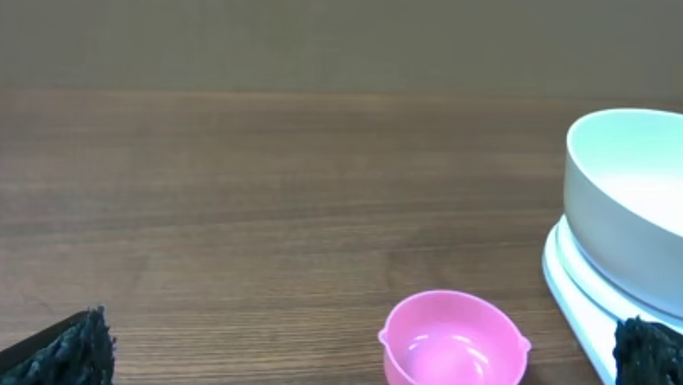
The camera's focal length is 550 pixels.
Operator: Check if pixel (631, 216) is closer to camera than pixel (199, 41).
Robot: yes
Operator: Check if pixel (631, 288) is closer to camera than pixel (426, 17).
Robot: yes
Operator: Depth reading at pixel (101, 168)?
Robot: Somewhere near 46.9 centimeters.
